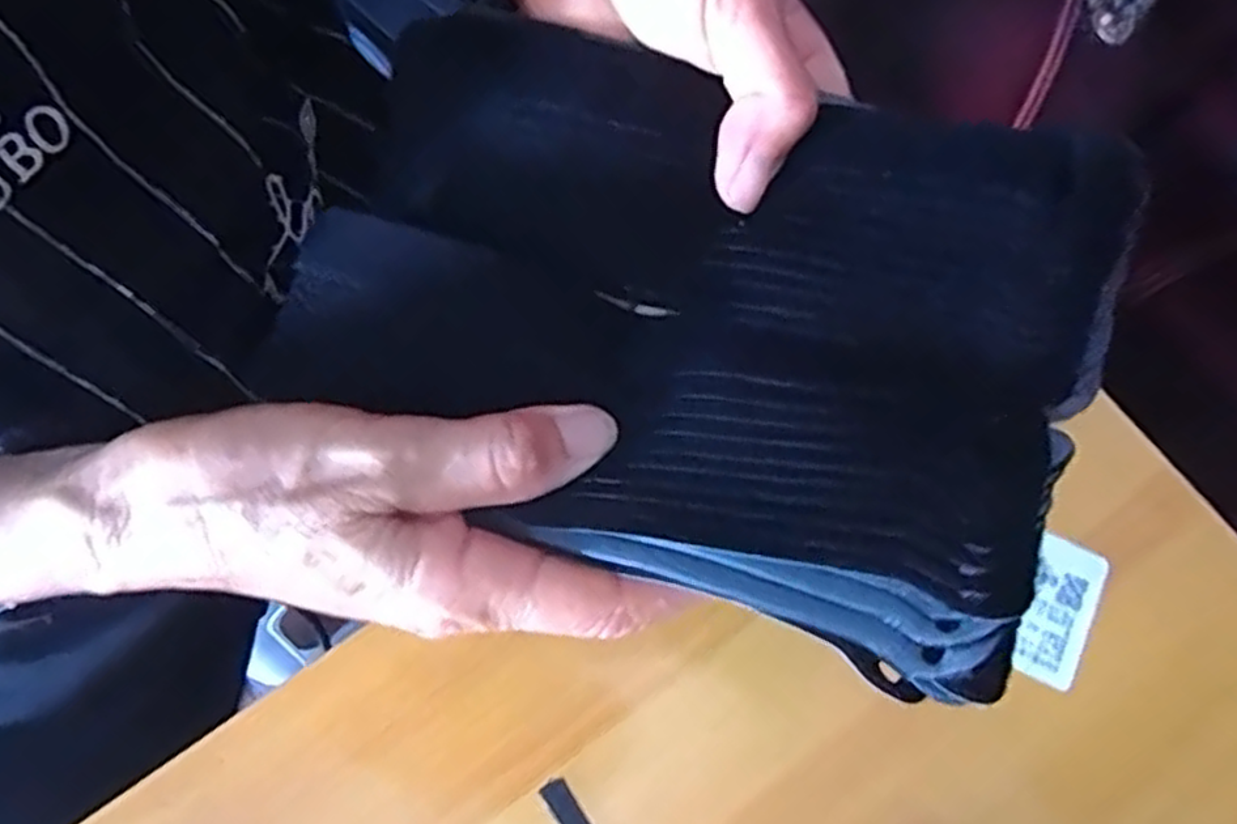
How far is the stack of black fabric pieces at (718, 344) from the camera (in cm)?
22.3
